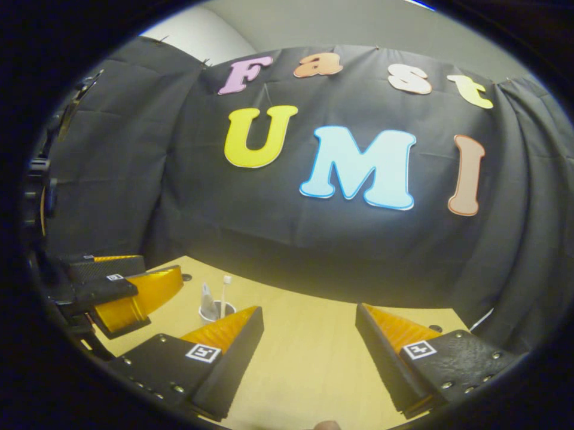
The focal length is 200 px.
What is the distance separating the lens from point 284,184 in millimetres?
630

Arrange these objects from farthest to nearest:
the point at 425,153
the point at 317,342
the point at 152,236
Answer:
the point at 152,236 > the point at 425,153 > the point at 317,342

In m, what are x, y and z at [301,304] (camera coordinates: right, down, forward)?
(0.038, 0.325, 0.551)

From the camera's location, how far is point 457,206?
1.406 ft

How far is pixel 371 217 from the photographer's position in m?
0.52

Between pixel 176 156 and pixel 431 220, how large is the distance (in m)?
1.10

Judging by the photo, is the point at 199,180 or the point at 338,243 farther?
the point at 199,180

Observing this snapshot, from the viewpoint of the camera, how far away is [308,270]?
0.60 meters

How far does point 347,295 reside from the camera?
563 millimetres

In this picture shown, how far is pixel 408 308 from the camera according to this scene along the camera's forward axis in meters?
0.50

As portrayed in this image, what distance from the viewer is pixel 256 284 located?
0.65 metres

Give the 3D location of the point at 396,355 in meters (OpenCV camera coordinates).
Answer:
(0.050, 0.078, 0.057)

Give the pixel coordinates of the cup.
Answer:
[217, 311]

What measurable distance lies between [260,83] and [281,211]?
714mm

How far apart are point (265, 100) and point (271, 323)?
0.93m

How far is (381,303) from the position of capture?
0.53m

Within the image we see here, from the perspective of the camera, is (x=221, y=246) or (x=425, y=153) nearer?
(x=425, y=153)

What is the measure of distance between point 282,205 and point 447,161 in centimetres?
58.9
